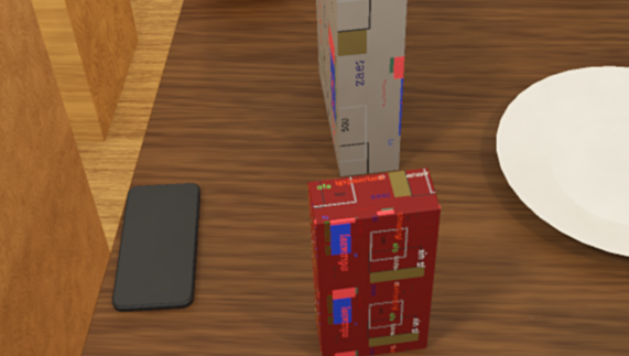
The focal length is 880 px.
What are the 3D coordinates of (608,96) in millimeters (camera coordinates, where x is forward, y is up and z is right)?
(901, 84, 303)

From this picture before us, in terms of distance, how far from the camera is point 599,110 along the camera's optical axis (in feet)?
2.934

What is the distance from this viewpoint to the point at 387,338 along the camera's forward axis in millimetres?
695

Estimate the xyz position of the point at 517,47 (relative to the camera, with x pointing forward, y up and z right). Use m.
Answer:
(0.980, 0.145, 0.227)

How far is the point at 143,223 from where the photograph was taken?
2.648 ft

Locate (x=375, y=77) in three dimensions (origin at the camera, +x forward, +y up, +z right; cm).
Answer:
(76.7, 8.7, 5.3)

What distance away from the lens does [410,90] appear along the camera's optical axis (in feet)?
3.069

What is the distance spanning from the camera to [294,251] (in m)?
0.788

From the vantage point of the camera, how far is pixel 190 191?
83.3cm

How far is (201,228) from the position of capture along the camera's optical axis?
2.661 ft

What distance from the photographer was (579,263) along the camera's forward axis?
0.767m

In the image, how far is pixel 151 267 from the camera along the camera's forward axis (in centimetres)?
77.1
